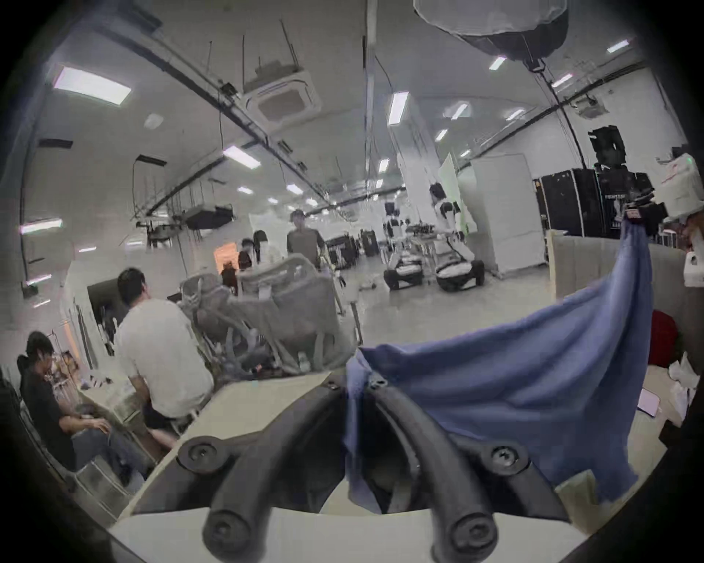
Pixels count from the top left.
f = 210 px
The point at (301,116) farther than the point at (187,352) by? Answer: 1.65 m
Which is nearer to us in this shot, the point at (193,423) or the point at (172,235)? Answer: the point at (193,423)
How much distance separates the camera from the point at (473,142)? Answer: 5.08 m
